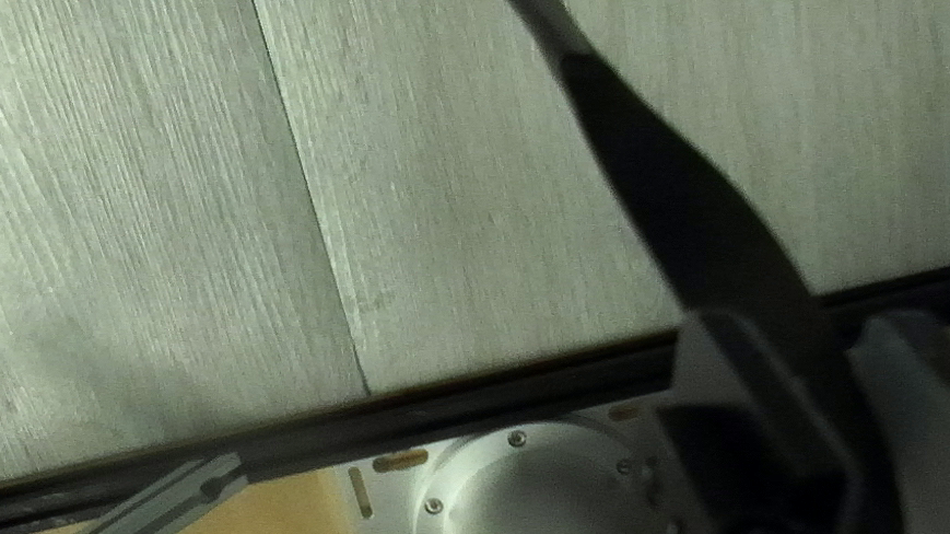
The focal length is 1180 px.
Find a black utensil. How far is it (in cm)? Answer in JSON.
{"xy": [660, 189], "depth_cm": 18.2}
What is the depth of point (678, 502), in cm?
13.6
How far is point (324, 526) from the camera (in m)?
0.619
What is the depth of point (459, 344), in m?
0.567
